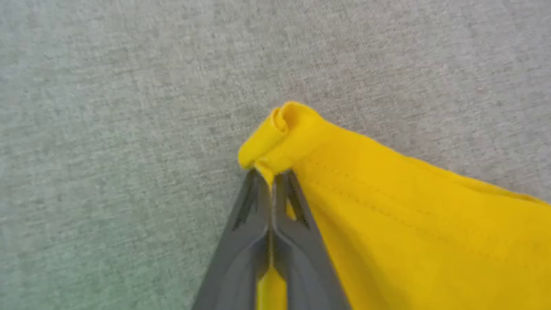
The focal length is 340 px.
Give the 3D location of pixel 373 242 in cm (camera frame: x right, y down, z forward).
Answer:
(3.0, 2.7, 10.6)

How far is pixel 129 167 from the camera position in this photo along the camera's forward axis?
10.3cm

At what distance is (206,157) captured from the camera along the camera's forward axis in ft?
0.346

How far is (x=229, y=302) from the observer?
6.2 cm

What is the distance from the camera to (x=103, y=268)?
0.099 metres

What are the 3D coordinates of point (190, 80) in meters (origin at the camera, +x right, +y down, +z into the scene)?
(-0.027, -0.024, 0.107)

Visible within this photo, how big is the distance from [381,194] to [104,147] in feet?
0.281

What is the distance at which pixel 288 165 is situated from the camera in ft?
0.339

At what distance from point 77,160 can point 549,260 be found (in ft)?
0.498

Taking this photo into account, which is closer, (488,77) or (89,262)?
(89,262)

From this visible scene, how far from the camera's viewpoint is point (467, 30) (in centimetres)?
12.1

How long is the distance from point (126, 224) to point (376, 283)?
0.247ft

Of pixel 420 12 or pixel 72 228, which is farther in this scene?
pixel 420 12

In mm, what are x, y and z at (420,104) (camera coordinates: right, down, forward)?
(50, -17, 115)

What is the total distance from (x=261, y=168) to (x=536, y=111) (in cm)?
10.4

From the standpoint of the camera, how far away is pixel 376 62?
11.5 centimetres

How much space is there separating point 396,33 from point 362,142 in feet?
0.141

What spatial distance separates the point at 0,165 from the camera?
9.8 cm

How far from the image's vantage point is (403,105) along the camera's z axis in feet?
0.376

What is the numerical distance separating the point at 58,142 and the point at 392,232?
0.341ft
